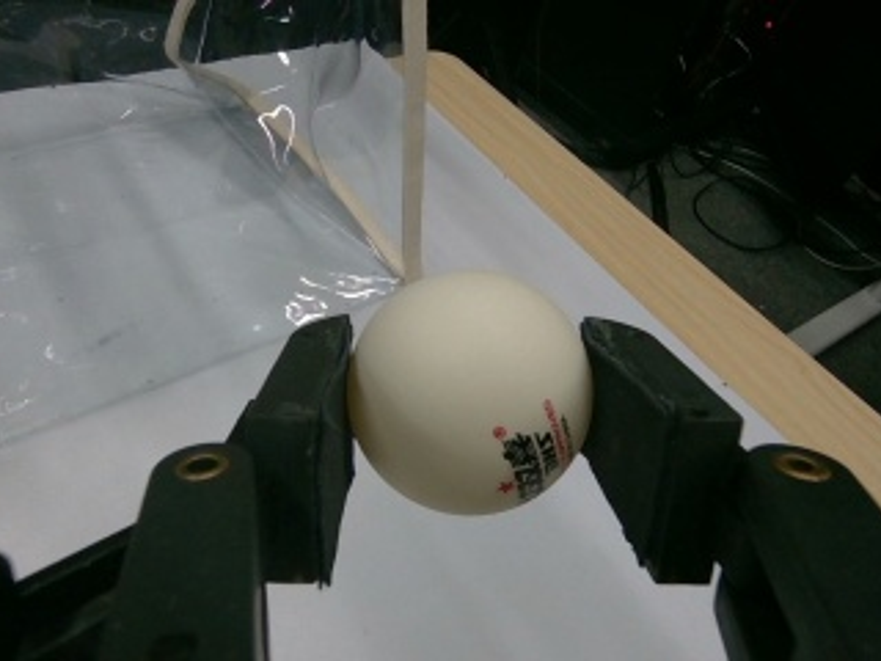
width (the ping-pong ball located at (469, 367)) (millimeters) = 35
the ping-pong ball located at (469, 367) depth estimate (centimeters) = 8.2
